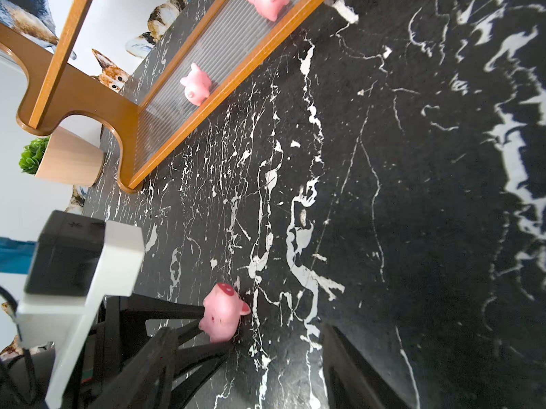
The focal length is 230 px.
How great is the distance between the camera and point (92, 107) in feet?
1.172

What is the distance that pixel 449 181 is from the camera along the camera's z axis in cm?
13.6

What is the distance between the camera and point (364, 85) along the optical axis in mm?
181

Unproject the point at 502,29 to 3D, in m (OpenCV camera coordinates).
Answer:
(0.124, -0.089, 0.141)

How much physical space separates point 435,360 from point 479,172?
9.1 centimetres

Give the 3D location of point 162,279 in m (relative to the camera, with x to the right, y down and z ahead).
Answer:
(-0.141, 0.090, 0.277)

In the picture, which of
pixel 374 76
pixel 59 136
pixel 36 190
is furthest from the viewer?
pixel 36 190

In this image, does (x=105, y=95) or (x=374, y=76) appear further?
(x=105, y=95)

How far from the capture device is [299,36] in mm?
239

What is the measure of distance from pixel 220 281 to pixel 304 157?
13.4 centimetres

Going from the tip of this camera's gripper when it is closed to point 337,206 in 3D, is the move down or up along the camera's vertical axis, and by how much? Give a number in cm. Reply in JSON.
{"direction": "up", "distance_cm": 5.0}

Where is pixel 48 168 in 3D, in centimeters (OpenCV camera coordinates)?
(-53.1, -7.9, 48.6)

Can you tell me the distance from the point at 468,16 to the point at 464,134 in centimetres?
7.2

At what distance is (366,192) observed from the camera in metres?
0.160

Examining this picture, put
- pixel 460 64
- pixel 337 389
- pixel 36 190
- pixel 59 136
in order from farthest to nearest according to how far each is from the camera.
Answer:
pixel 36 190, pixel 59 136, pixel 460 64, pixel 337 389

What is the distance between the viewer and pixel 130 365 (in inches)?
2.59

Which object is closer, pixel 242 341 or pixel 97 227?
pixel 97 227

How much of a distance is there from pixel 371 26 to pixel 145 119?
38.9cm

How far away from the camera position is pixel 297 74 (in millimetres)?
226

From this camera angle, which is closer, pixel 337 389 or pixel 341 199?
pixel 337 389

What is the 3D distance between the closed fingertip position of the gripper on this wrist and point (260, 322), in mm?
95

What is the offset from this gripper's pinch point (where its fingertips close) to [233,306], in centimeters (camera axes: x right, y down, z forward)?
(-2.3, 2.4, 8.4)

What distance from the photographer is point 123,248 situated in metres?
0.097

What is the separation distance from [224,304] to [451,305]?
140mm

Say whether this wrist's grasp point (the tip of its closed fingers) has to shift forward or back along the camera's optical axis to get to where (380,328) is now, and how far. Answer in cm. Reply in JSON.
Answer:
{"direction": "forward", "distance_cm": 4.2}

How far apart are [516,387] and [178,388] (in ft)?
0.576

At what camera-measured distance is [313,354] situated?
153 millimetres
